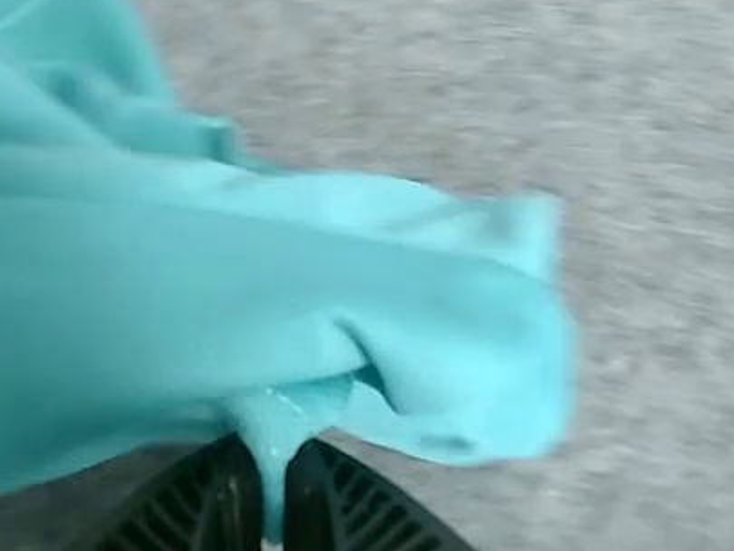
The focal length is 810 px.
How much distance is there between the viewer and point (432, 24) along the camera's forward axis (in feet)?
0.811

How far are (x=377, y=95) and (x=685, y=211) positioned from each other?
0.091m

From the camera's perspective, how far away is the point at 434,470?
7.36 inches

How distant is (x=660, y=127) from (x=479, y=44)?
2.26 inches

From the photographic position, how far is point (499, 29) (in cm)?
24.7

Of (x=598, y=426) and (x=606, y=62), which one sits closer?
(x=598, y=426)

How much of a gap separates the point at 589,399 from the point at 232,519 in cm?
10.9

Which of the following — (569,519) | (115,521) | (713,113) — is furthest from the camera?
(713,113)

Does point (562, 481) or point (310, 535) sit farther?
point (562, 481)

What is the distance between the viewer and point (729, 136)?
0.754ft

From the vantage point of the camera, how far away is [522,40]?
0.245m

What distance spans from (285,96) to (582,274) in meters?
0.097

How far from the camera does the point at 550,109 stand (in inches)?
9.19

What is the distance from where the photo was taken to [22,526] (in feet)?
0.594

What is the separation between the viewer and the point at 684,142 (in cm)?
22.9

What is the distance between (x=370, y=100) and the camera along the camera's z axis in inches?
9.24

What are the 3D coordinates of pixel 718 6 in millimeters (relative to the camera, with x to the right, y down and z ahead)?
(106, -81, 251)

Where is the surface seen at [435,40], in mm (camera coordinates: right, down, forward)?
(20, -69, 245)

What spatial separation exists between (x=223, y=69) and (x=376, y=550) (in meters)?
0.173

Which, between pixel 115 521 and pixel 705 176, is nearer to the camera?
pixel 115 521

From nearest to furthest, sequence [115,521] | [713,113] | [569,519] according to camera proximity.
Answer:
[115,521] → [569,519] → [713,113]

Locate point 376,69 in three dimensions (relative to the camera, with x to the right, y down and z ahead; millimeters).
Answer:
(3, -59, 239)

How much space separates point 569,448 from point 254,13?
0.156 m
